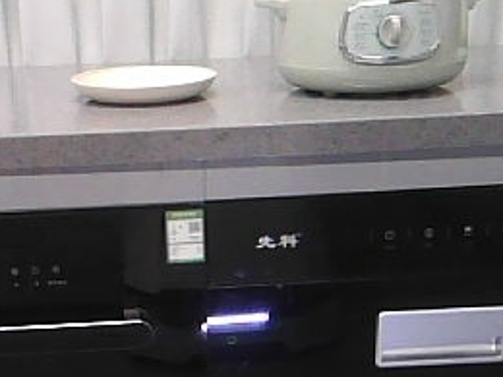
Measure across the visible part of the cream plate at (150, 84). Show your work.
True span ≈ 17.4 cm
Edges: (78, 87), (211, 82)
Span in pixels = √((211 − 78)² + (87 − 82)²) = 133 px
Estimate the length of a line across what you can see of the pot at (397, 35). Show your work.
True span ≈ 23.0 cm
Edges: (281, 40), (466, 33)
Span in pixels = √((466 − 281)² + (40 − 33)²) = 185 px
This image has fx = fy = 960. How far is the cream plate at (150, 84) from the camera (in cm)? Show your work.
Depth = focal length × true span / span in pixels = 960 × 17.4 / 133 = 125.6 cm
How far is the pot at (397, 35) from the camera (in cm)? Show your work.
Depth = focal length × true span / span in pixels = 960 × 23.0 / 185 = 119.4 cm
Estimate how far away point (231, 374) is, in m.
1.212
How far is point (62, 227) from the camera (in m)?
1.133
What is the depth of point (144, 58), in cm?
170.1
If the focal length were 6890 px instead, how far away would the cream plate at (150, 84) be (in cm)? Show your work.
Depth = focal length × true span / span in pixels = 6890 × 17.4 / 133 = 901.4 cm
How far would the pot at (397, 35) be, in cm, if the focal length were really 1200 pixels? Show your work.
Depth = focal length × true span / span in pixels = 1200 × 23.0 / 185 = 149.2 cm
